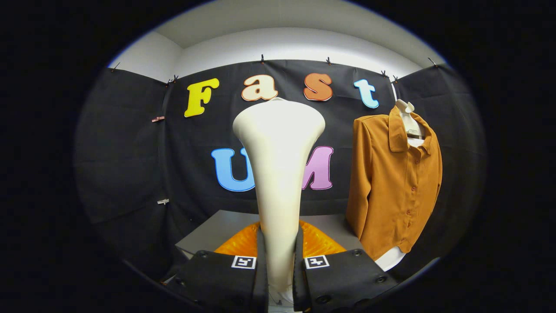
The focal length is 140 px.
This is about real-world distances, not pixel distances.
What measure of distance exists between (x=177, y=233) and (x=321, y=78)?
189.0 cm

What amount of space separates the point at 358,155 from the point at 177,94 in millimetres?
1285

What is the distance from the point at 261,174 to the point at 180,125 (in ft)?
3.497

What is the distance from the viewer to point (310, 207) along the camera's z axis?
904 mm

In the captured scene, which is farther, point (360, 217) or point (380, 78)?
point (380, 78)

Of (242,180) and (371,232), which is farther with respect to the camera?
(242,180)

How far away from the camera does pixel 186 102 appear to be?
801 millimetres

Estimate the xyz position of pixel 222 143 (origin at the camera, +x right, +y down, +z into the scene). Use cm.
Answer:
(-37.8, -14.0, 84.8)

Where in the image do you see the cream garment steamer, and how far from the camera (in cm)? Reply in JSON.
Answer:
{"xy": [278, 165], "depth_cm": 10.7}

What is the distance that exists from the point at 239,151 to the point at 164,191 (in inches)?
29.41

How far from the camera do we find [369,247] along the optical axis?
0.307m

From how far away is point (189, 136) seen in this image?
32.78 inches

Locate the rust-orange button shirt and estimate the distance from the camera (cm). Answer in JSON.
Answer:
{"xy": [397, 182], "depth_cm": 31.6}

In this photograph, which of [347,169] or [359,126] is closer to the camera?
[359,126]

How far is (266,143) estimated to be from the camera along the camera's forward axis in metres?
0.109

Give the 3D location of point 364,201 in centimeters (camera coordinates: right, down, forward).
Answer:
(22.5, 12.2, 32.6)

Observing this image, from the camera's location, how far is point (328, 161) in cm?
88.0

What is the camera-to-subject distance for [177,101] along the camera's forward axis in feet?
2.609

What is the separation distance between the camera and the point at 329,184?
2.936 ft
